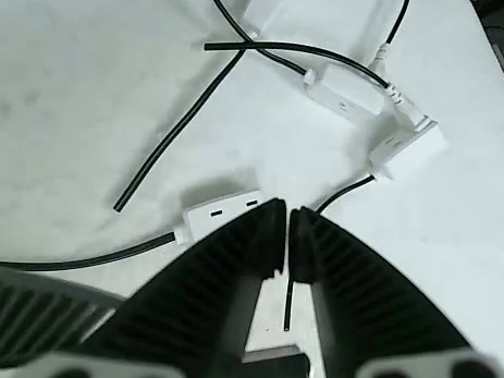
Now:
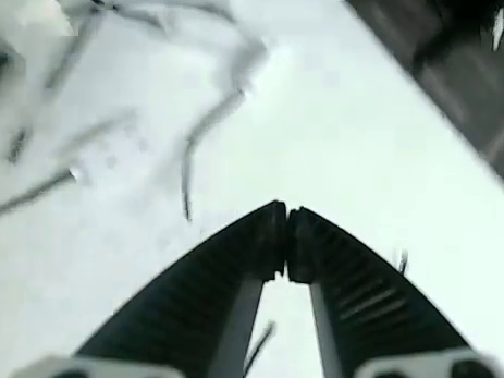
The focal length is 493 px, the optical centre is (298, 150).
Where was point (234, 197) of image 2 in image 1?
hidden
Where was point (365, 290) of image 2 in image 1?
on the gripper
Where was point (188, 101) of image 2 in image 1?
[315, 171]
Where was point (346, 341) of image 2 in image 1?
on the gripper
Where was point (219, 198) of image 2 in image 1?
hidden
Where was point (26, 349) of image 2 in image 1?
out of view
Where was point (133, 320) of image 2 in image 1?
on the gripper
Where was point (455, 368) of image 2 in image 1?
on the gripper
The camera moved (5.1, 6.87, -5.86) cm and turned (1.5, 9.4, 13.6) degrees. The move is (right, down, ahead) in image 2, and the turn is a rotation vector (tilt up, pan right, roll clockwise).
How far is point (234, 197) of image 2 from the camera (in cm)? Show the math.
Same point in image 1: hidden, so can't triangulate
Estimated depth ≈ 40.3 cm
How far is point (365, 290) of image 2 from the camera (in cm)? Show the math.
Same point in image 1: it moves with the camera, so can't triangulate
Estimated depth ≈ 9.9 cm
